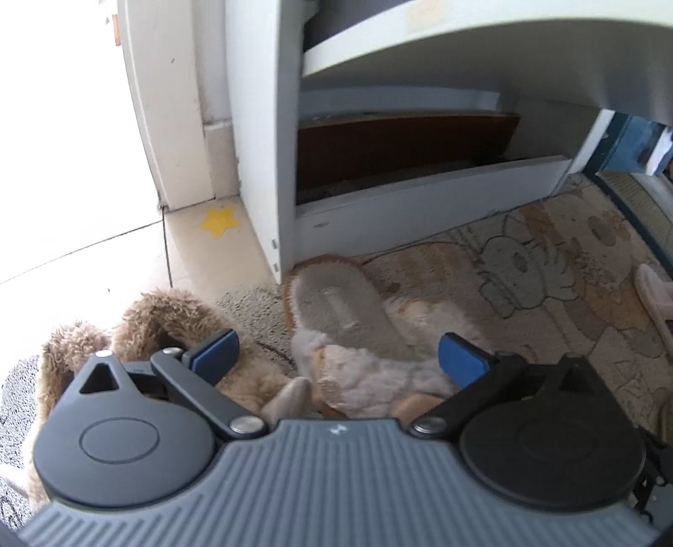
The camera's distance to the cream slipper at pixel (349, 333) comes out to 23.2 centimeters.
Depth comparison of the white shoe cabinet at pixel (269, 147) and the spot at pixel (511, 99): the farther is the spot at pixel (511, 99).
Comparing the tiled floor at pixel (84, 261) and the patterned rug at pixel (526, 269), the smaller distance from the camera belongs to the tiled floor.
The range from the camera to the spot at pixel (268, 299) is 27.3 centimeters.
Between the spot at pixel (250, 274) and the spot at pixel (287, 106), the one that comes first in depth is the spot at pixel (287, 106).
